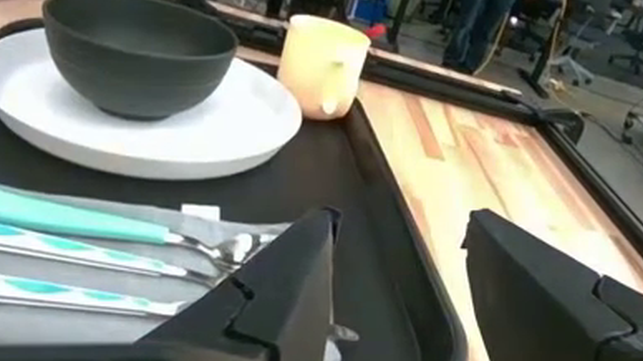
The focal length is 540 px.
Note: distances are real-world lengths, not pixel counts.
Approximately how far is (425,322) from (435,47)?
152.78 inches

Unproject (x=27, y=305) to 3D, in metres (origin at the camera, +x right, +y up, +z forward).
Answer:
(-0.137, -0.058, 0.265)

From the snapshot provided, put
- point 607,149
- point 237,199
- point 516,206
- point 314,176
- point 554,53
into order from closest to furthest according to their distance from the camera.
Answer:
point 237,199
point 314,176
point 516,206
point 607,149
point 554,53

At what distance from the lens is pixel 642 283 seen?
0.462m

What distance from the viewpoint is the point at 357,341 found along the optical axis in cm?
31.8

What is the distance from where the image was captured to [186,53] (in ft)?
1.641

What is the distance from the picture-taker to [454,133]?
658 mm

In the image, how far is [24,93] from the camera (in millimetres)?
430

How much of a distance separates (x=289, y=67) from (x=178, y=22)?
114 millimetres

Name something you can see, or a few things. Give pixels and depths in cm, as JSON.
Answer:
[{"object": "pale cup", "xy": [327, 62], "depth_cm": 52.2}]

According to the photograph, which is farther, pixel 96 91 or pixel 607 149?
pixel 607 149

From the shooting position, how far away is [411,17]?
4.198 m

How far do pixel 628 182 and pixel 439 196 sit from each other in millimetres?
3087

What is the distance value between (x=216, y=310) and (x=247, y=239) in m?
0.275

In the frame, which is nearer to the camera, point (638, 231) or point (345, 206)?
point (345, 206)

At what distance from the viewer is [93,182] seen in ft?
1.226

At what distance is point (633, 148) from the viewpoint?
3.715 meters

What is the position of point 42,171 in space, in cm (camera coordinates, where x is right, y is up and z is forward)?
(-18.4, 0.6, 37.0)
